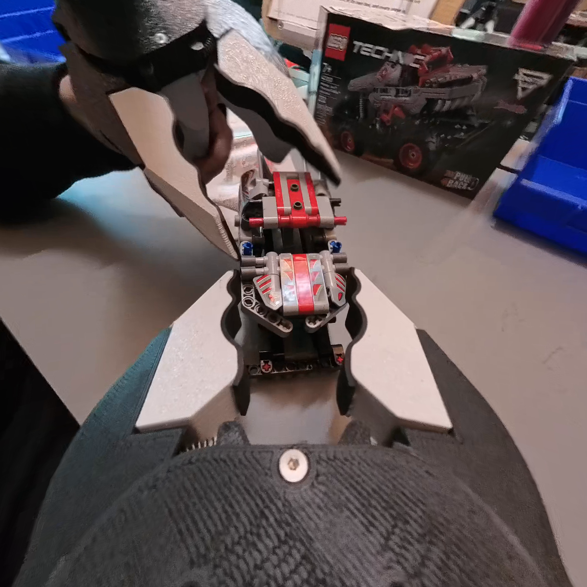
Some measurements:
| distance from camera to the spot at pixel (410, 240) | 27.2 cm. |
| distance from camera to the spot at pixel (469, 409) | 6.4 cm. |
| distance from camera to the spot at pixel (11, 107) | 18.7 cm. |
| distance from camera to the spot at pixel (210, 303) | 10.2 cm. |
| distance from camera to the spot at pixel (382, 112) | 32.6 cm. |
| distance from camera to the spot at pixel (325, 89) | 34.8 cm. |
